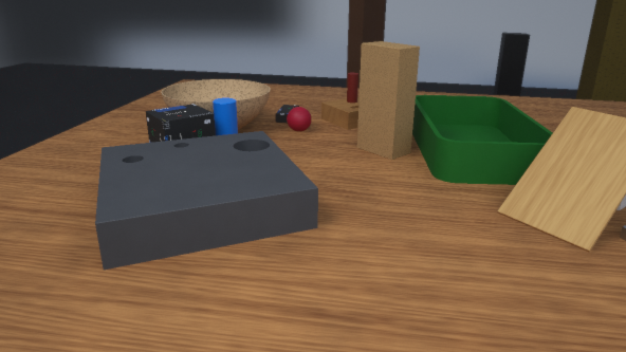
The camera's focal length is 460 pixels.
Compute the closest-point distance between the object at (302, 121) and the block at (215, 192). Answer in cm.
Approximately 12.5 centimeters.

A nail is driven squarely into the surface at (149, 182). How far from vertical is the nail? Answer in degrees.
Approximately 0°.

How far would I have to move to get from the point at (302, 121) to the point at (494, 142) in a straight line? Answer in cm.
Approximately 29.8 centimeters.

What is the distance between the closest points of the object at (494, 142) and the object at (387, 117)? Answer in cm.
Approximately 1.6 centimeters.

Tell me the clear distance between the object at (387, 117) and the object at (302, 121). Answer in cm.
Approximately 9.8 centimeters.

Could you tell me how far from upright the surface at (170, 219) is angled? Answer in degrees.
Approximately 0°.

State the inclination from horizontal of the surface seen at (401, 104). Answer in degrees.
Approximately 90°.

